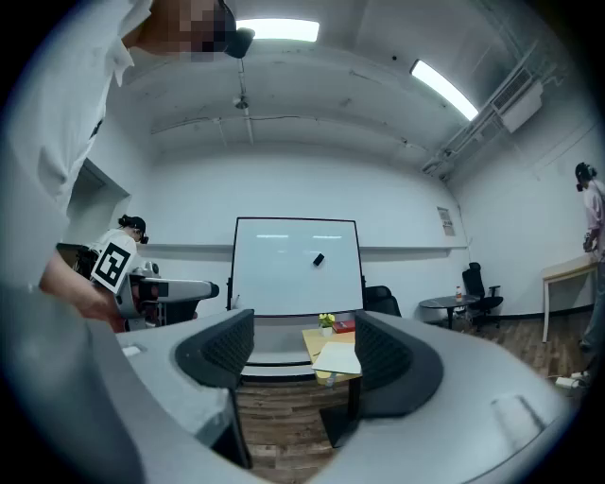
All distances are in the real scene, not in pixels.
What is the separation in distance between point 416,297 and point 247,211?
2.522m

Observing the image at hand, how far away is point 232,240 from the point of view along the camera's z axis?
1.445 m

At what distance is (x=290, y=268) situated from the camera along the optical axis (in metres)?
1.262

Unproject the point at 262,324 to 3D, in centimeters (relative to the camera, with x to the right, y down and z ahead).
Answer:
(-41.6, 87.1, 134.9)

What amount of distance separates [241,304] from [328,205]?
142.8 centimetres

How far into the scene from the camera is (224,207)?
60.89 inches

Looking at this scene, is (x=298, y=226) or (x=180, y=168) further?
(x=180, y=168)

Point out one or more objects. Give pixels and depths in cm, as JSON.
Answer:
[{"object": "whiteboard", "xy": [297, 265], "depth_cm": 127.8}]

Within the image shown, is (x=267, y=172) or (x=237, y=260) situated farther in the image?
(x=267, y=172)

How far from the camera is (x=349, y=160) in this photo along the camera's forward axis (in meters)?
2.020

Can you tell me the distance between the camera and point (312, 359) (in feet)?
1.953

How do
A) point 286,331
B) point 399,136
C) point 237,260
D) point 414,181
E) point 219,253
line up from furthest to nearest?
point 414,181
point 399,136
point 219,253
point 286,331
point 237,260

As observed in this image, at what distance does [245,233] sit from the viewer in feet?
4.269

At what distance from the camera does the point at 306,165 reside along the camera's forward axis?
1.868m

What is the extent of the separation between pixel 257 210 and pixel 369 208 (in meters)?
1.422

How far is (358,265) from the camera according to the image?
1352mm

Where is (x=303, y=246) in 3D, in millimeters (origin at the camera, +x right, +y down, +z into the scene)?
(18, 43, 1336)

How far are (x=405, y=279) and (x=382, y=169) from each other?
1.774 metres
